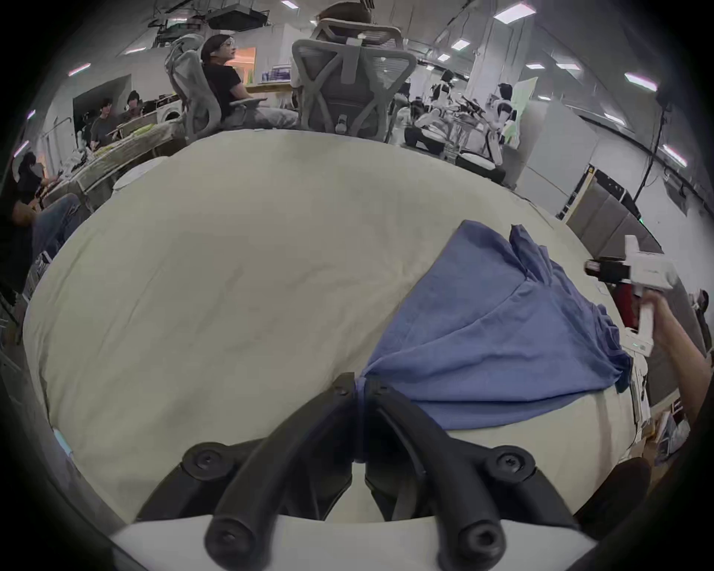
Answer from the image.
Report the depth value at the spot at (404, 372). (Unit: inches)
6.1
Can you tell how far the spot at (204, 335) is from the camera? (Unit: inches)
6.8
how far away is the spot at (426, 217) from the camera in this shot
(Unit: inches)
15.3
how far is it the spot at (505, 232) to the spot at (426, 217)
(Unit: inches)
9.7
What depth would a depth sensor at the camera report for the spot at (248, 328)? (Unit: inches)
7.4
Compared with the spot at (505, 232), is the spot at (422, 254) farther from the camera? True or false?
false
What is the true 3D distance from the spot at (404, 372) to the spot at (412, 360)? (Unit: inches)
0.5
